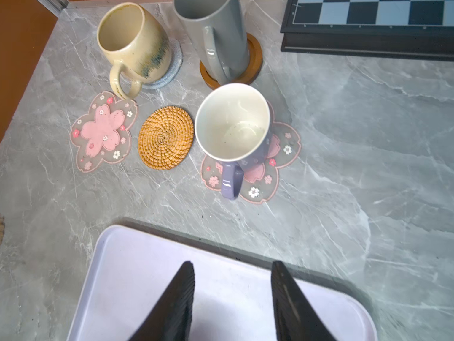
> Starting at the beige mug @ column 131, row 45 and applying the offset to the tall grey mug @ column 206, row 4 twice, on which side of the tall grey mug @ column 206, row 4 do you land, left or right?
right
> When the beige mug @ column 131, row 45 is dragged toward the photo's centre, which side of it trails, right or left?
left
